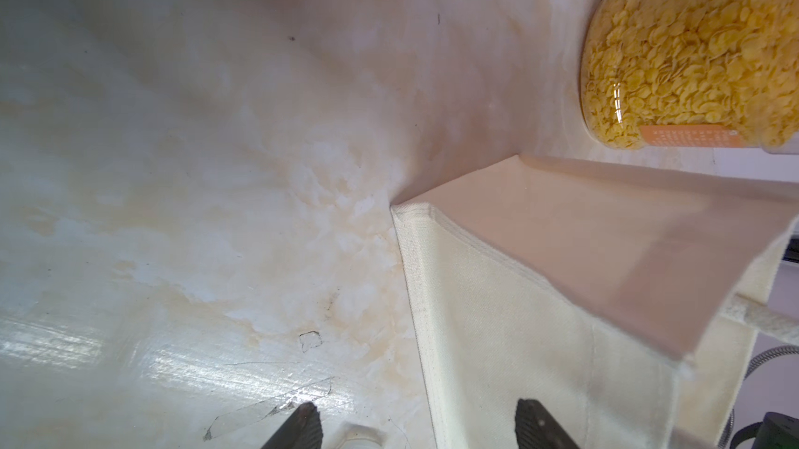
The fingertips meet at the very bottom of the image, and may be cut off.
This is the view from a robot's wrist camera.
Q1. How far should you strafe to line up with the jar at column 717, row 63, in cm? Positive means left.
A1. -19.7

Q2. What is the remaining forward travel for the fingers to reach the jar at column 717, row 63, in cm?
A2. 16.9

Q3. What vertical jog, in the end effector's frame, puts the fingertips in line with the jar at column 717, row 63, in cm? Use signs: + is up.
A3. 9.7

